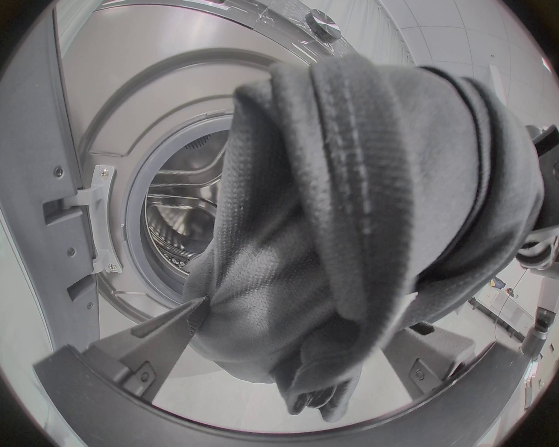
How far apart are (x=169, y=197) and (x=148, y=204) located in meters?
0.07

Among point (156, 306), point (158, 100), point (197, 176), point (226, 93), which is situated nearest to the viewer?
point (158, 100)

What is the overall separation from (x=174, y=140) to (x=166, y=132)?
0.01m

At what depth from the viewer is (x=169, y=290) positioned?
0.608 feet

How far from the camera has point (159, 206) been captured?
1.255 feet

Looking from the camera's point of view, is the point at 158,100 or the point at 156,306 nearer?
the point at 158,100

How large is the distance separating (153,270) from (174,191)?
0.965ft

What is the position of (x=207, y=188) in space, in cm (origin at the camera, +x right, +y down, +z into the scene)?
(-20.8, -10.3, 42.0)

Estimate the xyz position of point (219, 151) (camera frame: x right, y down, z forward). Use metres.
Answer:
(-0.170, -0.206, 0.402)

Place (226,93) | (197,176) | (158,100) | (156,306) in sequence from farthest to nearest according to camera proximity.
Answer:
(197,176)
(156,306)
(226,93)
(158,100)

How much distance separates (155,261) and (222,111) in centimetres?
22.3

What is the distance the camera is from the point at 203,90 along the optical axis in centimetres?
12.0

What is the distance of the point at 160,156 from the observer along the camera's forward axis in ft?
0.40

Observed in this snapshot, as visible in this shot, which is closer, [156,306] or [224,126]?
[224,126]

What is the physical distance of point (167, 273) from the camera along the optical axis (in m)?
0.22

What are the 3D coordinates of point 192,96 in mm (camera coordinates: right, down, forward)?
(-89, -130, 118)

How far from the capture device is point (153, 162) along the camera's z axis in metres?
0.12

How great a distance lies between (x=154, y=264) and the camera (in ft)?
0.59

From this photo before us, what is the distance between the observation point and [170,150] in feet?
0.41

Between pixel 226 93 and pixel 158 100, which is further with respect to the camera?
pixel 226 93

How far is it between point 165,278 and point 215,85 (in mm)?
264

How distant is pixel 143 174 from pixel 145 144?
3.0cm

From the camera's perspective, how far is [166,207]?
39.3 centimetres
